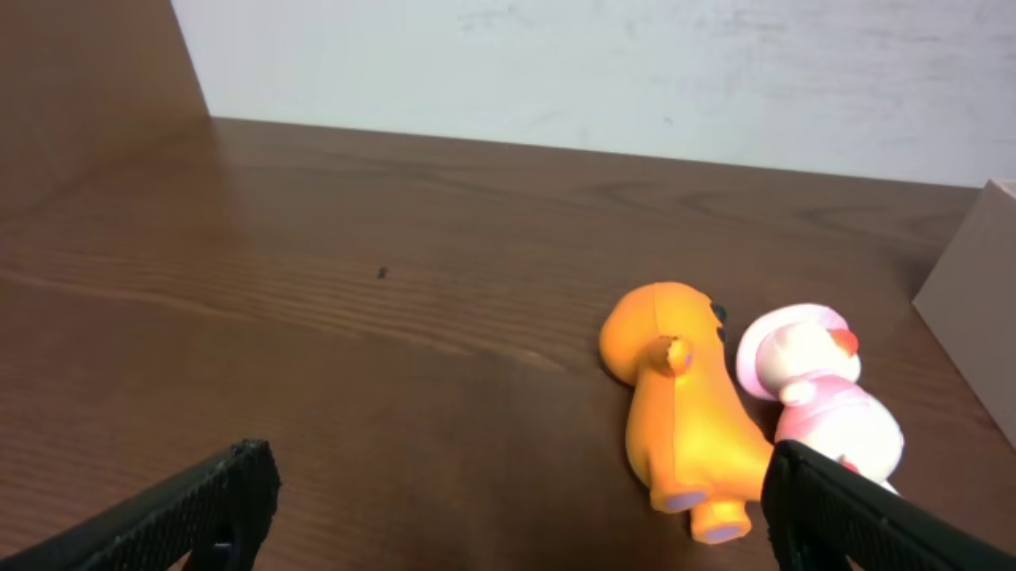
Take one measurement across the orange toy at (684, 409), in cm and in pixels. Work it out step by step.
True span ≈ 13.3 cm
Edge pixels: (641, 287), (730, 538)
Span in the image = √((730 - 641)² + (538 - 287)²) = 266 px
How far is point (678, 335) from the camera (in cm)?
26.6
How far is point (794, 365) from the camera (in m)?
0.279
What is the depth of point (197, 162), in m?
0.567
